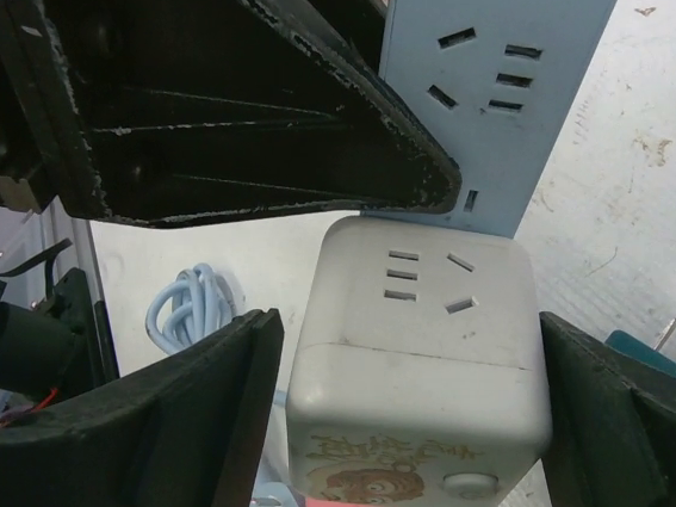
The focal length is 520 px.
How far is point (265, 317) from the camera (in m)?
0.136
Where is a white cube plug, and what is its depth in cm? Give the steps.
Pixel: (421, 426)
Edge pixels: (296, 352), (546, 382)
Size in the image = √((546 - 296)² + (382 - 352)²) = 252 px
Actual size ≈ 5.3 cm
Distance from the camera = focal length × actual size / size in the image = 520 × 5.3 / 252 = 10.9 cm
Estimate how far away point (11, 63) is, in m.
0.086
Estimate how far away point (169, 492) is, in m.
0.082
